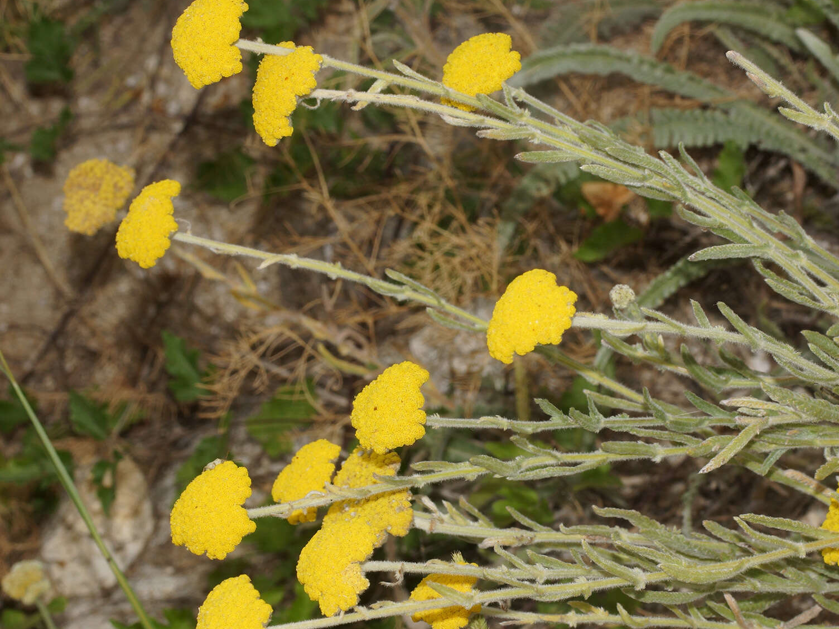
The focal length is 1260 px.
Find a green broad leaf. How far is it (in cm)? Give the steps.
Location: (281, 419)
Opposite edges: (260, 446), (310, 383)
Size in the image = sqrt((310 - 260)^2 + (446 - 383)^2) = 80 px
Physical size: about 2.3 cm
Distance from the camera = focal length * physical size / size in the image = 1260 * 2.3 / 80 = 36.2 cm
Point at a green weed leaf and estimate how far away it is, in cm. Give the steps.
Location: (182, 368)
Opposite edges: (169, 331), (192, 401)
Size in the image = sqrt((192 - 169)^2 + (401 - 331)^2) = 74 px
Physical size: about 2.1 cm
Distance from the camera = focal length * physical size / size in the image = 1260 * 2.1 / 74 = 35.8 cm
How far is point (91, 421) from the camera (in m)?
0.37
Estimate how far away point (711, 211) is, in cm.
23.9
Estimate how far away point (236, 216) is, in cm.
42.6
